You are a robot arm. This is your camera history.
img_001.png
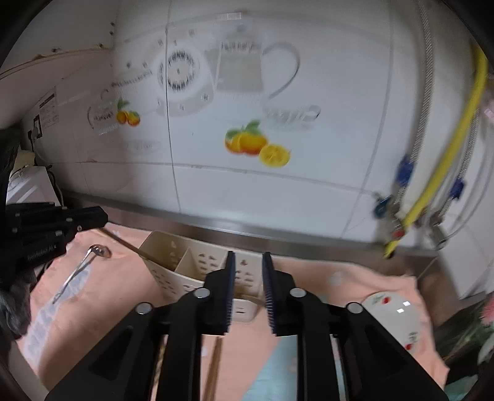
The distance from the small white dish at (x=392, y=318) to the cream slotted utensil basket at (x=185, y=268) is 0.45m.
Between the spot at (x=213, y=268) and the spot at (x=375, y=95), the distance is 0.38m.
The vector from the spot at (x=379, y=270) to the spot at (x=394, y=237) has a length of 0.16m.
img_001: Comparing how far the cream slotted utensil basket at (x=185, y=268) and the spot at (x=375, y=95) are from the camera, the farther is the cream slotted utensil basket at (x=185, y=268).
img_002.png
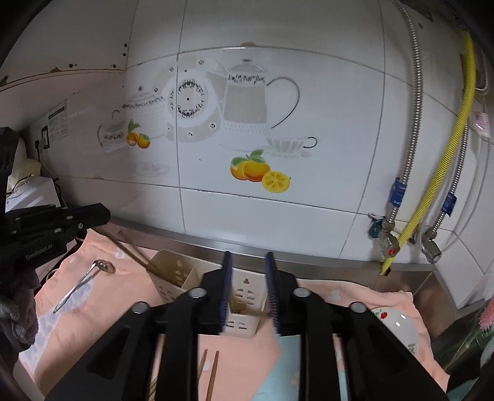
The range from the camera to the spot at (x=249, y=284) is 0.30m.
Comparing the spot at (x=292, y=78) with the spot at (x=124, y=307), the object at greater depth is the spot at (x=124, y=307).
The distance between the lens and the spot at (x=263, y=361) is 0.27m.
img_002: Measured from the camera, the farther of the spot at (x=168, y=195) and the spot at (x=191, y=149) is the spot at (x=168, y=195).
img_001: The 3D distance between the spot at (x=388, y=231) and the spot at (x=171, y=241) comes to 0.36m.
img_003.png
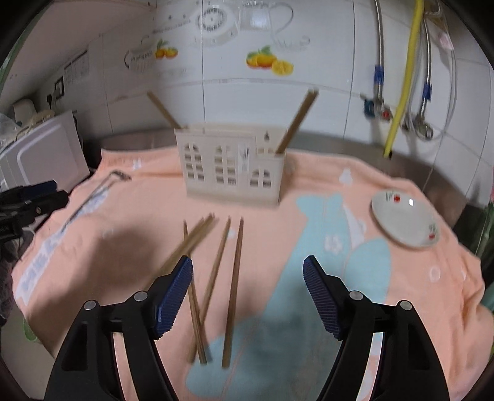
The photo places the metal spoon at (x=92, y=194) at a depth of 0.38m.
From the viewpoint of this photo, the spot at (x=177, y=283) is 0.09m away.
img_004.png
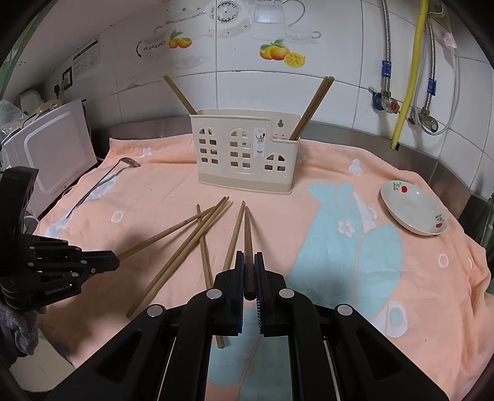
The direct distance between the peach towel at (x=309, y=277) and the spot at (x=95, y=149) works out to 0.75m.
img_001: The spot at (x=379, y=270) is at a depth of 0.33m.
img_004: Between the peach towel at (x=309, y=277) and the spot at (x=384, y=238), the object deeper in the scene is the spot at (x=384, y=238).
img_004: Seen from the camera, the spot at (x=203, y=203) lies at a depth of 0.33m.
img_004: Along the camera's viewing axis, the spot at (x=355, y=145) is 0.38m out.
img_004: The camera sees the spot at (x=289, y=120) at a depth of 0.32m.
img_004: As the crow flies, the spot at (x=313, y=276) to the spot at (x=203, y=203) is 0.22m.
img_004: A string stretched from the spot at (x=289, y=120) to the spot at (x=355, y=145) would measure 0.19m.
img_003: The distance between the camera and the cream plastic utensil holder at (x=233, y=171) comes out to 0.32m.
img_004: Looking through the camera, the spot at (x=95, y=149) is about 0.51m away.
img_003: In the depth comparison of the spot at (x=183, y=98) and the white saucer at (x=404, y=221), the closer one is the white saucer at (x=404, y=221).
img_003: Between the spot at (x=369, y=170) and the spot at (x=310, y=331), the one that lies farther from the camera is the spot at (x=369, y=170).
